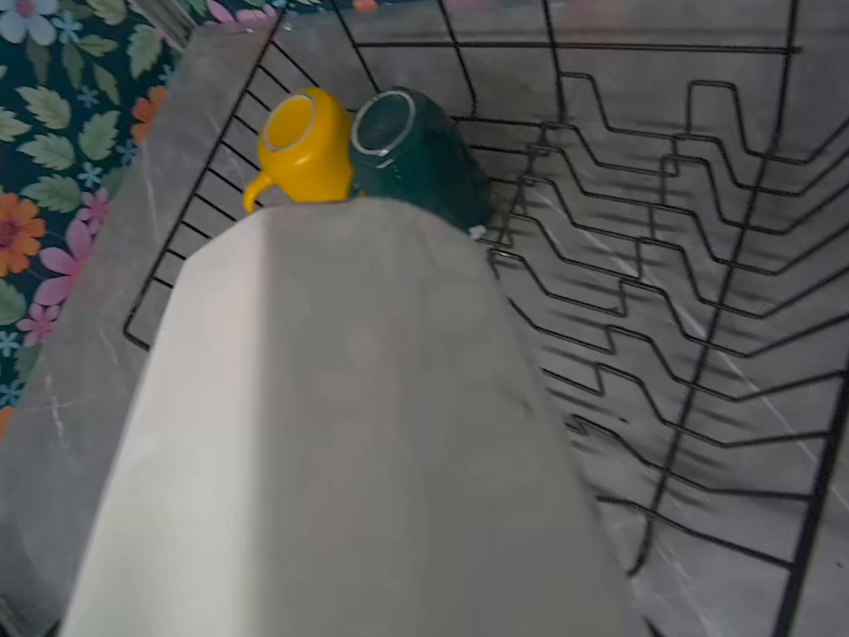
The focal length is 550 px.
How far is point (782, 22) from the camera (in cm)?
39.9
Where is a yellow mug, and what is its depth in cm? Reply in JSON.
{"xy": [305, 137], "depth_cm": 42.4}
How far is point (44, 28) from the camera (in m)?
0.736
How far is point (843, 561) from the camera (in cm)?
28.8
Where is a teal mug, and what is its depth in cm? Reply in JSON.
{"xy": [415, 164], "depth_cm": 35.7}
